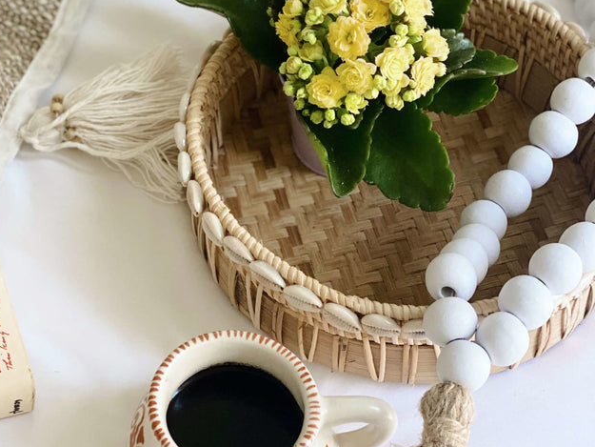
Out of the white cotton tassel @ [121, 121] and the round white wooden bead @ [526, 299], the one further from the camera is the white cotton tassel.
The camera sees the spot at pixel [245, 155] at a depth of 33.1 inches.
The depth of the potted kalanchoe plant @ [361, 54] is 28.4 inches.
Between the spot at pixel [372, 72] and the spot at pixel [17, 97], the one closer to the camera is the spot at pixel [372, 72].
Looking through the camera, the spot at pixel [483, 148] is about 33.2 inches away.
